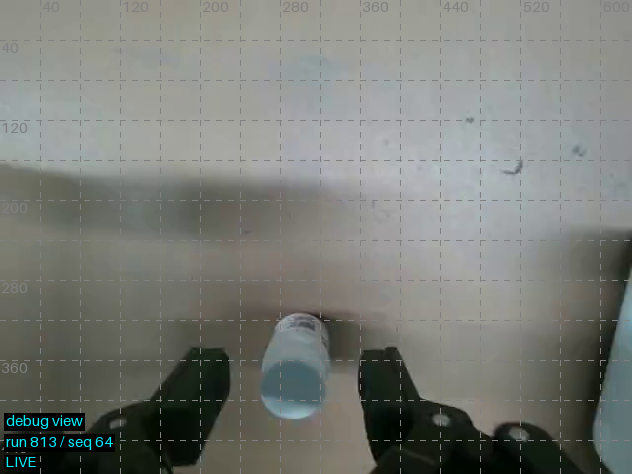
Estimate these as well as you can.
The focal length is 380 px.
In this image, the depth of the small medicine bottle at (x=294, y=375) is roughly 158 millimetres.
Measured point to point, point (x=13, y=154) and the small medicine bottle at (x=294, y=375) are 195 millimetres apart.
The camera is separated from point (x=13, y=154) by 208 millimetres.
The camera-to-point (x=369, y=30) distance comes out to 198 millimetres.
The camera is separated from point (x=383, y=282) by 216 millimetres.
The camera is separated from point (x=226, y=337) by 221 millimetres.
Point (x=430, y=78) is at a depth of 201 millimetres.
